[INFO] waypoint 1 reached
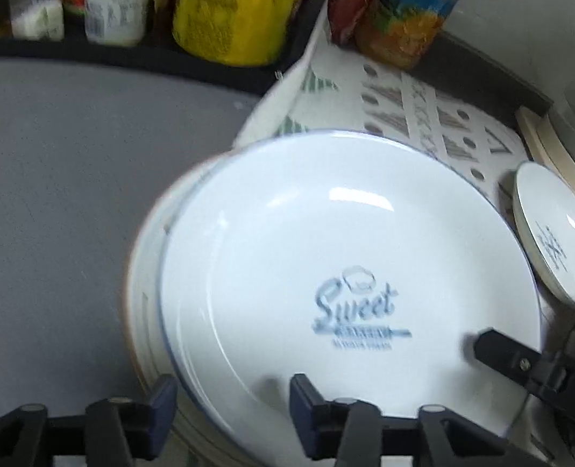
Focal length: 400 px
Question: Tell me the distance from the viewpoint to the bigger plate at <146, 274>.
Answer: 167 millimeters.

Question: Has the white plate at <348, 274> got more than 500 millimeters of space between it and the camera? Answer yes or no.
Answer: No.

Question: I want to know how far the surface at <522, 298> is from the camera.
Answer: 201 millimeters.

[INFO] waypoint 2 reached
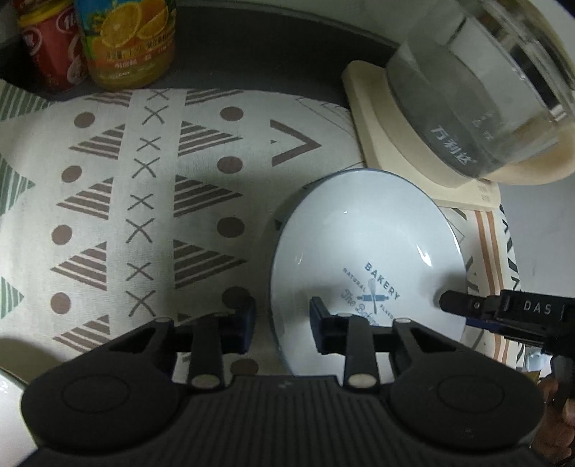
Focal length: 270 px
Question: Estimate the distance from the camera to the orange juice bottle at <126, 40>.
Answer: 121 millimeters.

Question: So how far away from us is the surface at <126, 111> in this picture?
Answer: 164 millimeters.

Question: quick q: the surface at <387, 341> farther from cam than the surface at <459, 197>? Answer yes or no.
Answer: No.

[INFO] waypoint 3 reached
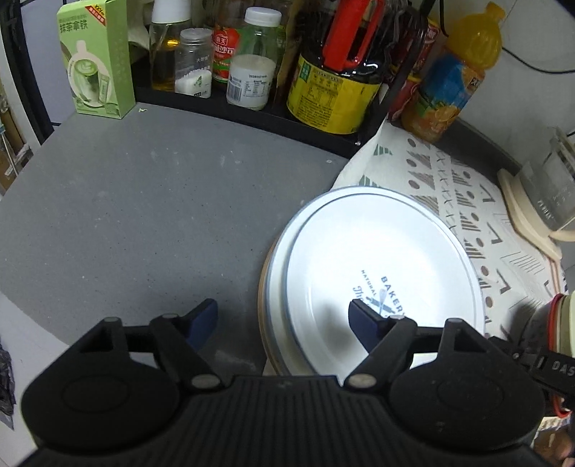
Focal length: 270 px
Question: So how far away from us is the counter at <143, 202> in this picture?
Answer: 228 millimeters.

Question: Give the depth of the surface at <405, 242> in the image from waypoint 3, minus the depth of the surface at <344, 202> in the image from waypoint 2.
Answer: 56 millimeters.

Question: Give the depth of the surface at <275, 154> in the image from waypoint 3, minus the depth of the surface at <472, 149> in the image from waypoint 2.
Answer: 133 millimeters.

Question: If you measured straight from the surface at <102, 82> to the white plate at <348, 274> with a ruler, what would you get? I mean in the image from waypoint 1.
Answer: 242 millimeters.

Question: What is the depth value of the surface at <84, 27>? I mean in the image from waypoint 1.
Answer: 282 millimeters.

